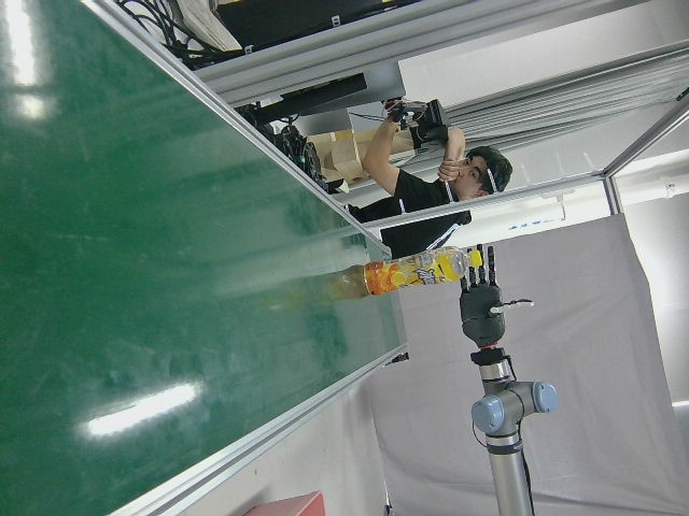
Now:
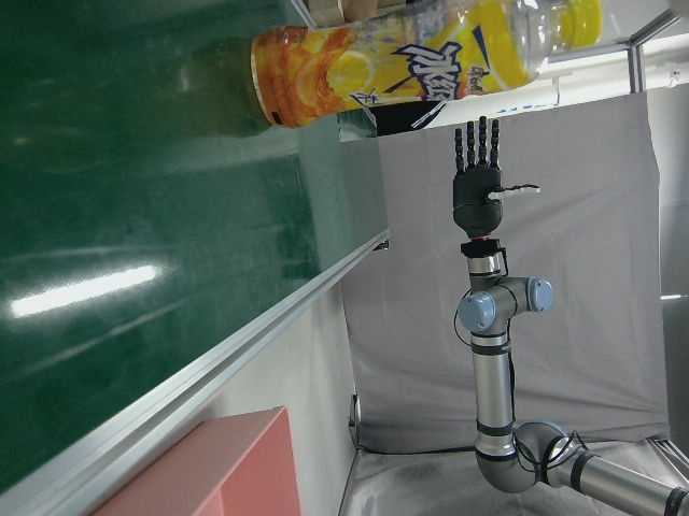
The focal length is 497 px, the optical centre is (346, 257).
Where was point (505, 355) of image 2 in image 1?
[518, 454]
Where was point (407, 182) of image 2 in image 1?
[423, 299]
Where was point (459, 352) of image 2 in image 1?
[481, 456]
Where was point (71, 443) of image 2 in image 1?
[232, 444]
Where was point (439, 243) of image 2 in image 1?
[456, 353]
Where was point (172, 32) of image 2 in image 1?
[260, 250]
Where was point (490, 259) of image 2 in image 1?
[498, 366]
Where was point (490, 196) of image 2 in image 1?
[492, 310]
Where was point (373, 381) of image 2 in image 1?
[404, 489]
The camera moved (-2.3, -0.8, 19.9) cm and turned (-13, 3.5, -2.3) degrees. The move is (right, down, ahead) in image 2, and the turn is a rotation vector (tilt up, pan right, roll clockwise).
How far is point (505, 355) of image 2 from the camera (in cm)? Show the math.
Same point in image 1: (518, 454)
Lens distortion: small
Without the rotation = (518, 454) rotated by (13, -3.5, 2.3) degrees = (470, 336)
Disparity in x = 470 - 505 = -35 px
Pixels from centre = 470 - 346 = 124 px
Depth = (focal length * move right - pixels from centre * move ahead) / disparity = (497 * (-2.3) - 124 * 19.9) / (-35) = (-1143.1 - 2467.6) / (-35) = -3610.7 / (-35) = 103.2 cm
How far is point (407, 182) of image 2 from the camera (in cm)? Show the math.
Same point in image 1: (423, 299)
Lens distortion: small
Without the rotation = (423, 299) rotated by (13, -3.5, 2.3) degrees = (393, 188)
Disparity in x = 393 - 407 = -14 px
Pixels from centre = 393 - 346 = 47 px
Depth = (focal length * move right - pixels from centre * move ahead) / disparity = (497 * (-2.3) - 47 * 19.9) / (-14) = (-1143.1 - 935.3) / (-14) = -2078.4 / (-14) = 148.5 cm
